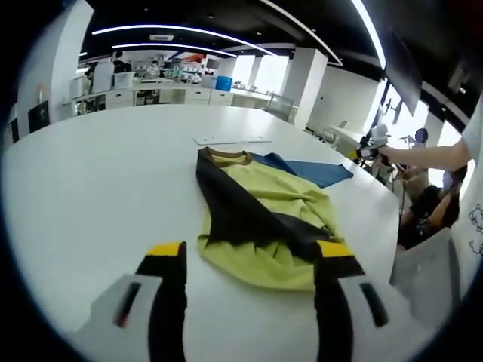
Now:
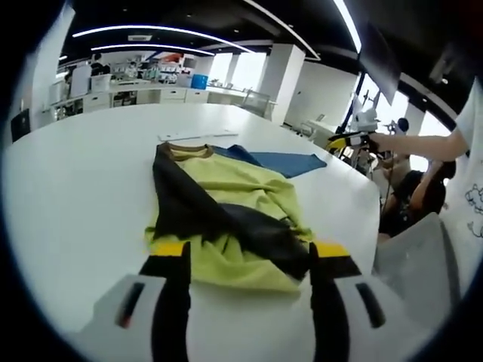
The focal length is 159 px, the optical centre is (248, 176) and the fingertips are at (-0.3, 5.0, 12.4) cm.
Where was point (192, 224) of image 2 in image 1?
[245, 231]
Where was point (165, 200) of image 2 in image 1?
[216, 208]
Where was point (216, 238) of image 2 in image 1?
[267, 245]
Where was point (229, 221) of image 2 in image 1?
[281, 229]
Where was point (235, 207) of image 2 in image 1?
[283, 216]
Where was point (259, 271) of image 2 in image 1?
[307, 275]
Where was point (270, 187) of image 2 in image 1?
[308, 197]
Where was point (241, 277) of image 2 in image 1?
[291, 281]
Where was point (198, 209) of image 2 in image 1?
[248, 217]
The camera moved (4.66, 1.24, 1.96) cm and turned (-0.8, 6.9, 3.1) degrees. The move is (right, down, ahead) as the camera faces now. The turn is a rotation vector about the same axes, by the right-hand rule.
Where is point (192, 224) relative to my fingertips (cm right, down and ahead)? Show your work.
Match in image 1: (245, 231)
Lens distortion: too large to triangulate
Estimated depth: about 19.1 cm
Right of the camera: about -7.2 cm
Down from the camera: about 6.2 cm
Offset = (right, down, depth) - fingertips = (-7.2, 6.2, 19.1) - (-0.3, 5.0, 12.4) = (-6.9, 1.2, 6.7) cm
If I closed now, would that point be between the fingertips? no
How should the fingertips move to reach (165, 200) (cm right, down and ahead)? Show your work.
Match in image 1: (216, 208)
Lens distortion: too large to triangulate
Estimated depth: about 20.5 cm
Right of the camera: about -11.9 cm
Down from the camera: about 3.6 cm
Offset = (right, down, depth) - fingertips = (-11.9, 3.6, 20.5) - (-0.3, 5.0, 12.4) = (-11.6, -1.4, 8.1) cm
If I closed now, would that point be between the fingertips? no
